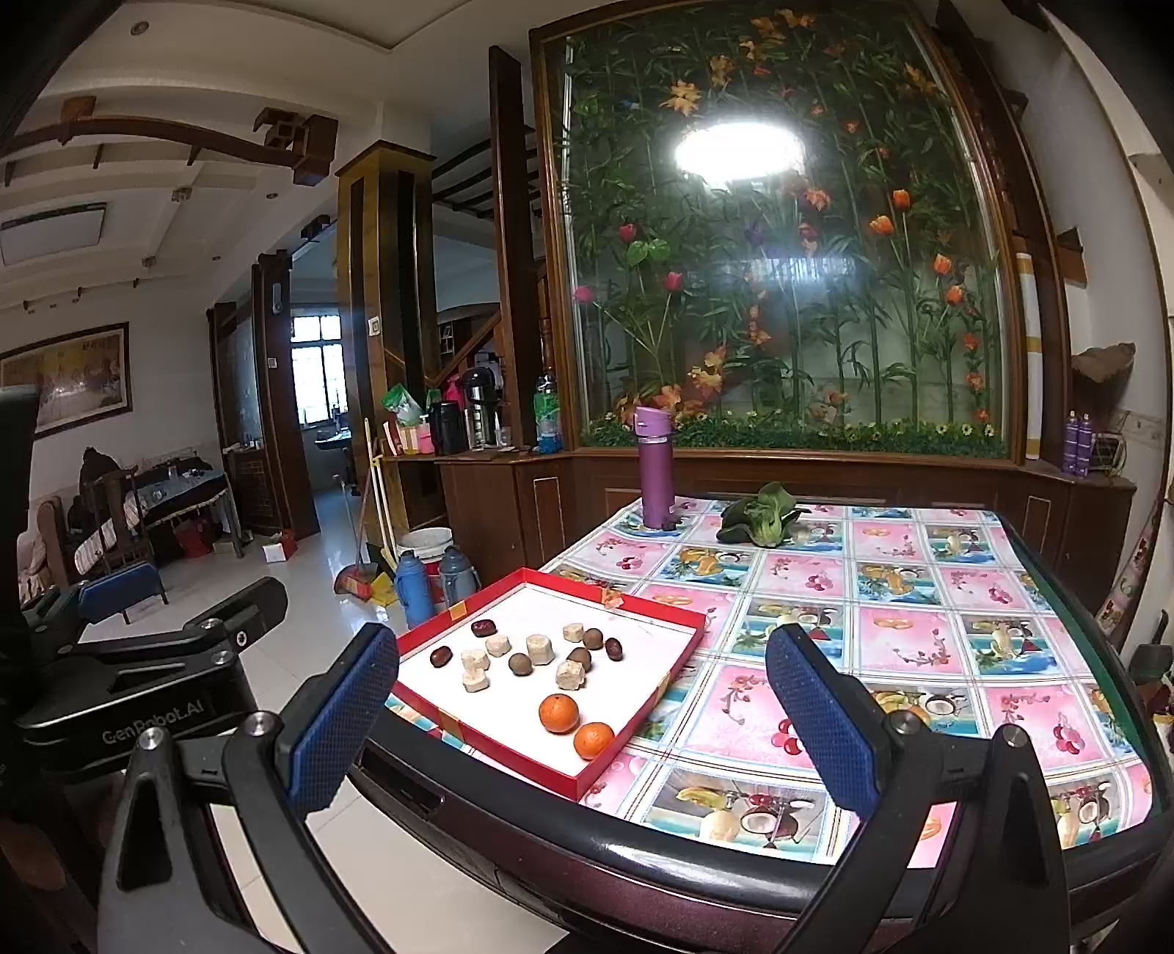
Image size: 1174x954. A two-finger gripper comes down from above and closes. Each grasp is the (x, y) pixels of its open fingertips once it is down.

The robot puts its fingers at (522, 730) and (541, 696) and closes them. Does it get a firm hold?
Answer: No

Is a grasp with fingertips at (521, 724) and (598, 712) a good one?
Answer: Yes

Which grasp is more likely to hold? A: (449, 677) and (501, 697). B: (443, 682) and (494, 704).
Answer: A

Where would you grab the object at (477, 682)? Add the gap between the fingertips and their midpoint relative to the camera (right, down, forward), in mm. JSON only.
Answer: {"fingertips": [[445, 688], [508, 683]], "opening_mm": 62, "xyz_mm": [-99, 180, 394]}

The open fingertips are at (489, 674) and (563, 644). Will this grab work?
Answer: Yes

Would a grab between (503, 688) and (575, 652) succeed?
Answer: No

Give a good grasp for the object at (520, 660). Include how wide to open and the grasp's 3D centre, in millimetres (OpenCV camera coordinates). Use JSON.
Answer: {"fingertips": [[486, 668], [573, 649]], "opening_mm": 90, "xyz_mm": [-51, 163, 431]}

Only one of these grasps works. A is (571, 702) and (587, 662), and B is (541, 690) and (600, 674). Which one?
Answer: B

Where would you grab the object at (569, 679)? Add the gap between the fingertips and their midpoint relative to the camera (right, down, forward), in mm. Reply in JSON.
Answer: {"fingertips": [[540, 681], [601, 680]], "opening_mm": 57, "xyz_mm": [-10, 171, 394]}

